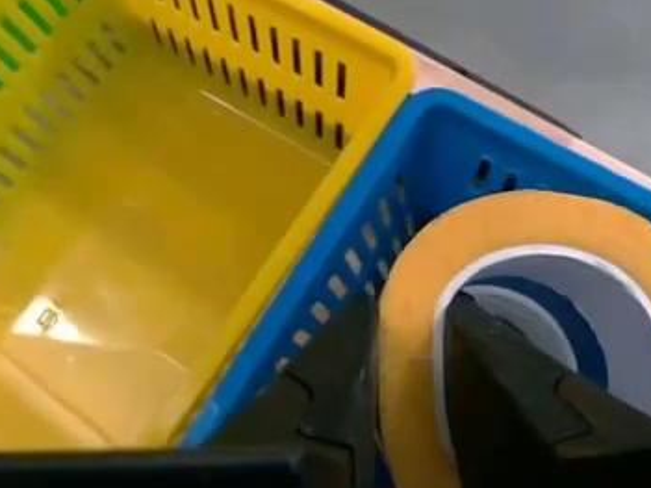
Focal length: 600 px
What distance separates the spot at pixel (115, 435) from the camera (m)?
About 0.171 meters

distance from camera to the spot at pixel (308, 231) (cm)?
About 12.4 centimeters

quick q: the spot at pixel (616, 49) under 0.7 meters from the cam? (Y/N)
N

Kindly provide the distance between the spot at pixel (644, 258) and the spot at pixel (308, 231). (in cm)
About 6.3 centimeters

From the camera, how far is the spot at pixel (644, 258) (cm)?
About 10.3 centimeters

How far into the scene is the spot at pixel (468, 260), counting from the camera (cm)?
About 10.4 centimeters

